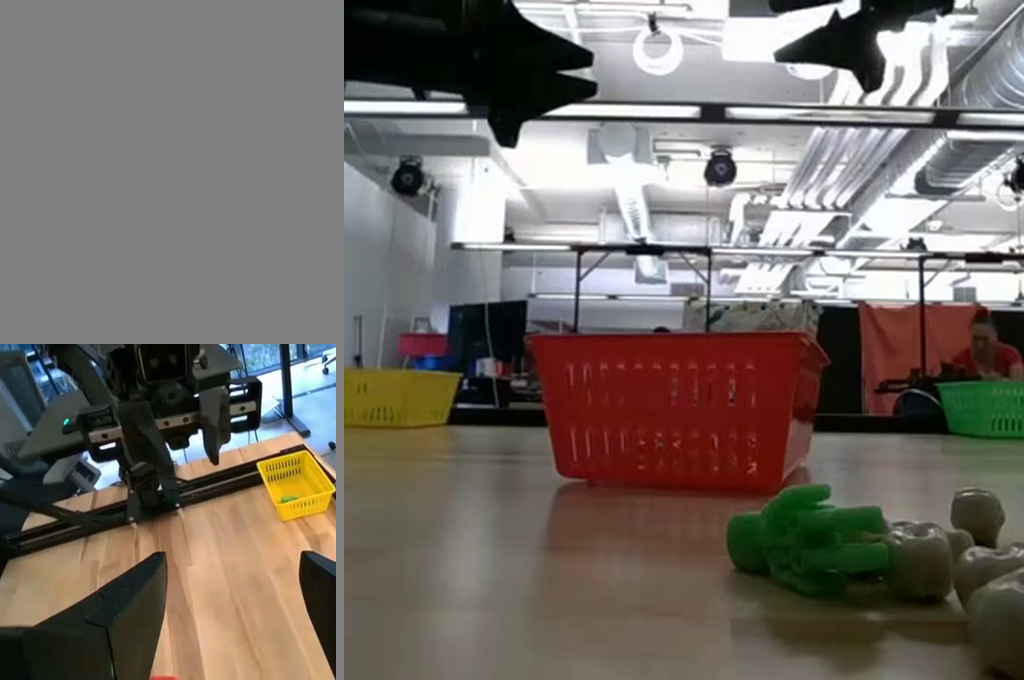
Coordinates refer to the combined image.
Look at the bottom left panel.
the yellow basket at column 297, row 484 span across	133 millimetres
